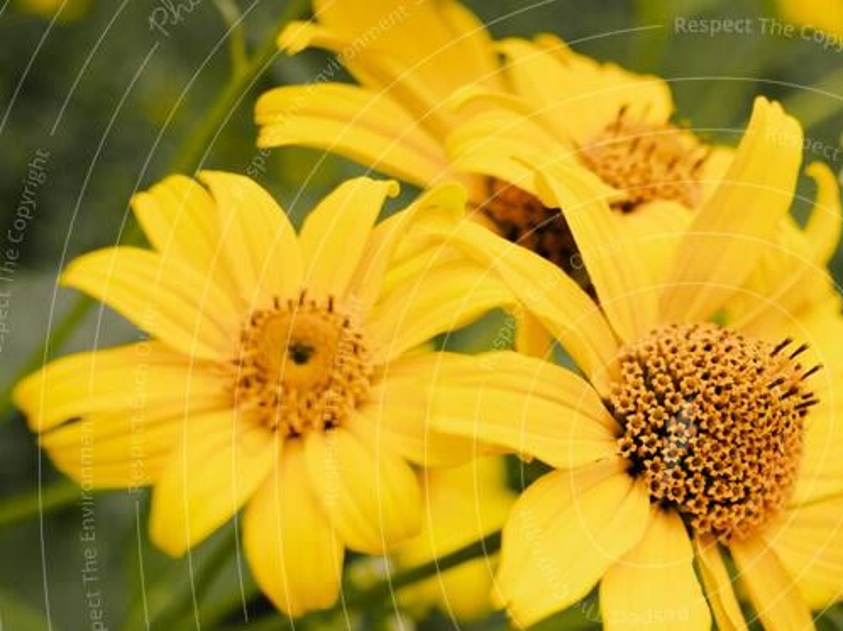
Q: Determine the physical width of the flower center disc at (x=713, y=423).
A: 0.8 in
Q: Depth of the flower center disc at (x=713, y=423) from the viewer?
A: 7.4 in
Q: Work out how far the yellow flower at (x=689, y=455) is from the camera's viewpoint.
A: 7.3 in
